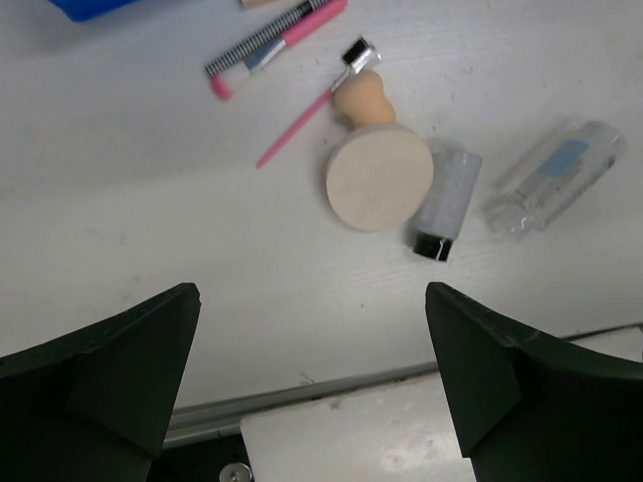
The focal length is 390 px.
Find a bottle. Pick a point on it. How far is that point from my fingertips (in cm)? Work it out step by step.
Where the fingertips would meet: at (308, 289), depth ~ 14.9 cm
Bottle: at (593, 150), depth ~ 31.3 cm
Forward = object depth - fingertip depth = 31.3 - 14.9 = 16.4 cm
Right of the fingertips ~ 22.2 cm
Down from the fingertips ~ -9.4 cm
Distance = sqrt(forward**2 + right**2 + down**2) = sqrt(16.4**2 + 22.2**2 + (-9.4)**2) = 29.2 cm
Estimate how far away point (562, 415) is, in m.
0.063
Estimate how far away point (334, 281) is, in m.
0.349
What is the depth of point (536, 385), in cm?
7.1
